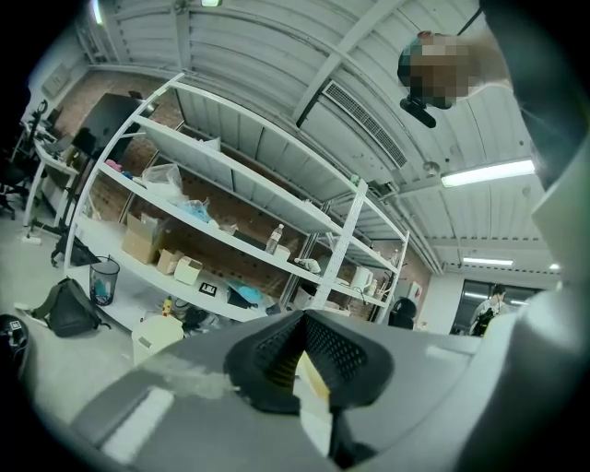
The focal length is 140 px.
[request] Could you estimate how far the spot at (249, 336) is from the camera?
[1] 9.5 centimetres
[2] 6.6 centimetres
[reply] 2
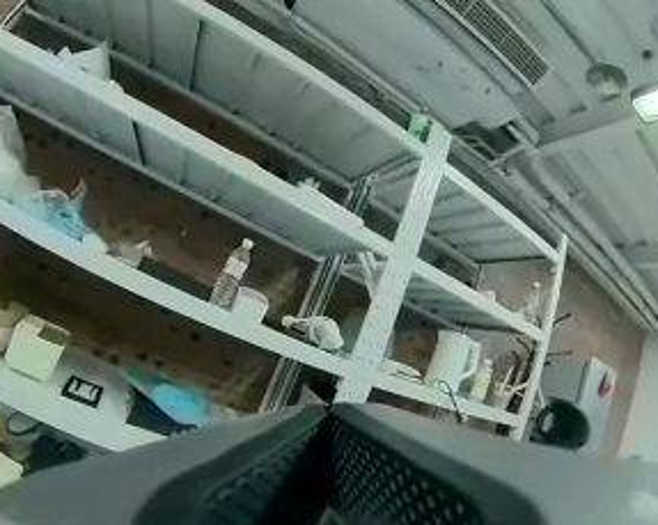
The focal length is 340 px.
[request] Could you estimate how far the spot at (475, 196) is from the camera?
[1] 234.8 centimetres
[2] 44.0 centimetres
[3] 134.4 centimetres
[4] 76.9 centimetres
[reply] 3
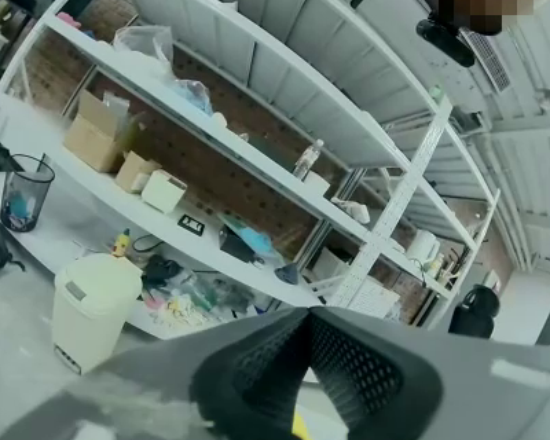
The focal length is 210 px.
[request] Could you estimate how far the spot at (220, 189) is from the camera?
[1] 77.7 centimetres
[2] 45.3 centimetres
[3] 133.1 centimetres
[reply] 3
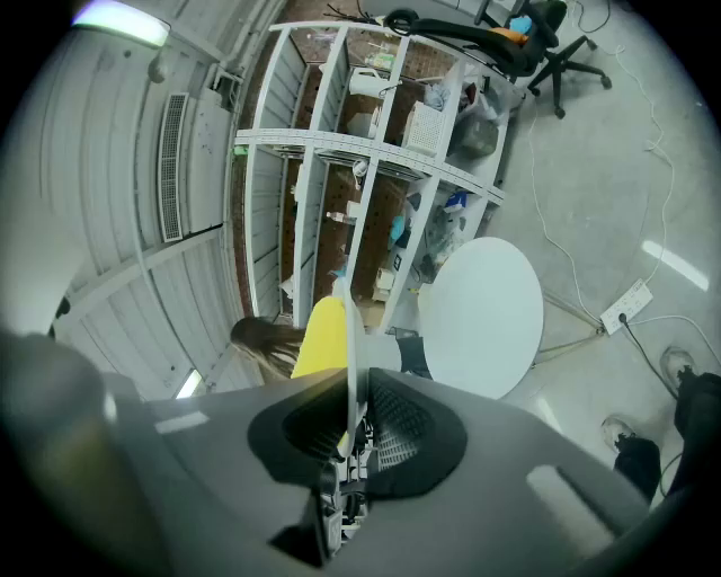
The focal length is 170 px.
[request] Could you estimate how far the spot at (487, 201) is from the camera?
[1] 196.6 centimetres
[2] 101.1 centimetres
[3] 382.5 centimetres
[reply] 2
